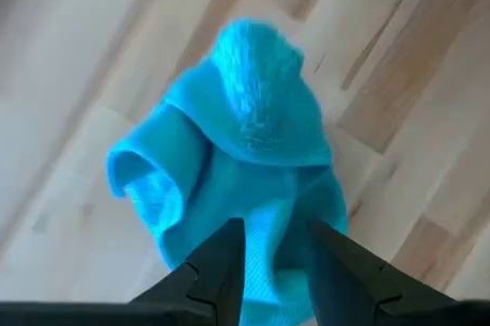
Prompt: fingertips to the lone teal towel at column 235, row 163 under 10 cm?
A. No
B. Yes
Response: B

